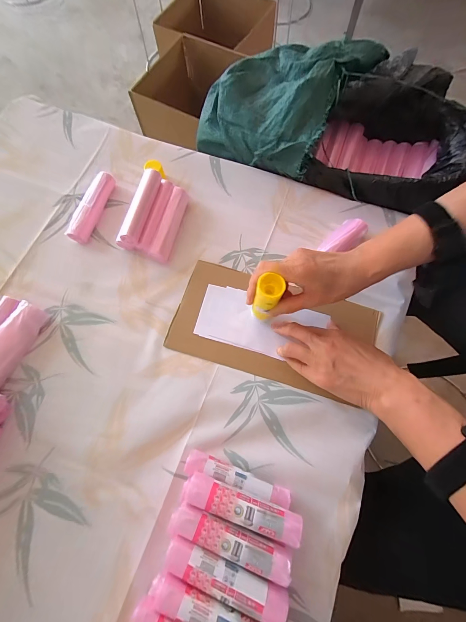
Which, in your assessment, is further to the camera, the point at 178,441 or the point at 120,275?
the point at 120,275

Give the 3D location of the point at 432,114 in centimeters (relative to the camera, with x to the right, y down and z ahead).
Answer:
(29.6, -29.1, 42.2)

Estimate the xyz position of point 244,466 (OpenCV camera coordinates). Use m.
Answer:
(0.013, 0.185, 0.335)

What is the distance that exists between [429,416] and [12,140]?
0.744 meters

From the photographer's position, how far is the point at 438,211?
10.87 inches

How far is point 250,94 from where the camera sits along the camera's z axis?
442 mm

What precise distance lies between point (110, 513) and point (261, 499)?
175mm

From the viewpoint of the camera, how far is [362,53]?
0.432 meters

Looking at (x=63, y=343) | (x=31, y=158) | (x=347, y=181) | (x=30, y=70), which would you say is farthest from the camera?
(x=30, y=70)

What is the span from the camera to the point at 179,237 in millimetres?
446

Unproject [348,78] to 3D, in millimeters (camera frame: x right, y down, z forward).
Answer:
(167, -337, 414)

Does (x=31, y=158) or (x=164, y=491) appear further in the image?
(x=31, y=158)

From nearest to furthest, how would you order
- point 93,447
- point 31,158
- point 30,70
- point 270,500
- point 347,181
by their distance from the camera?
point 270,500, point 93,447, point 347,181, point 31,158, point 30,70

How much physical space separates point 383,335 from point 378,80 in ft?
1.196

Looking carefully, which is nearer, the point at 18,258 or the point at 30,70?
the point at 18,258

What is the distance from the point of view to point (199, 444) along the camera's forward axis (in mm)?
347

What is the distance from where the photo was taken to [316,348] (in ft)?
1.062

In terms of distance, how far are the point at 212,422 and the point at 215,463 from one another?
0.160 feet

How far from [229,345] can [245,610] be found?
0.264 metres

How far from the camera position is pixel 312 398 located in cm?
36.3

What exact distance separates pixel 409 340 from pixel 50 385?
88.9cm

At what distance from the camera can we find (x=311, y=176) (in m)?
0.443

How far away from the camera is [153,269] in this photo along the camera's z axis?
42.7 centimetres
